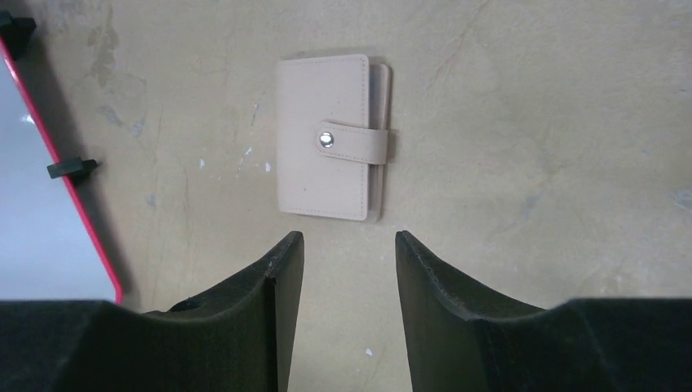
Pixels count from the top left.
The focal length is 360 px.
find the forward offset of the card holder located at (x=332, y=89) from the fingertips along the gripper's pointing direction
Give it in m.
Answer:
About 0.115 metres
How far should you strafe to line up with the card holder (m)?
Answer:
0.011 metres left
